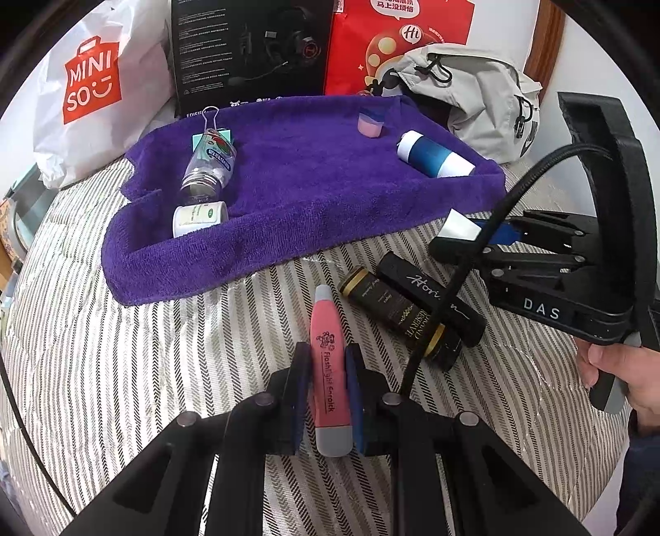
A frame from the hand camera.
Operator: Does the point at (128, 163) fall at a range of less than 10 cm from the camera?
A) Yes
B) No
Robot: B
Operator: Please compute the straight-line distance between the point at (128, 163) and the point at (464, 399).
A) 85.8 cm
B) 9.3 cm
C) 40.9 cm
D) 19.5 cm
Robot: C
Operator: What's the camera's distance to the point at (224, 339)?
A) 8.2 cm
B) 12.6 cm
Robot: B
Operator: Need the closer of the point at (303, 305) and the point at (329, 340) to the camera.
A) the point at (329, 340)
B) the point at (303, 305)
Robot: A
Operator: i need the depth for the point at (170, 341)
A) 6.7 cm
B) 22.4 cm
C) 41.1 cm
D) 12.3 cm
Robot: D
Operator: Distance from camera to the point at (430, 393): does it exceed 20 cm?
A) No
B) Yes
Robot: A
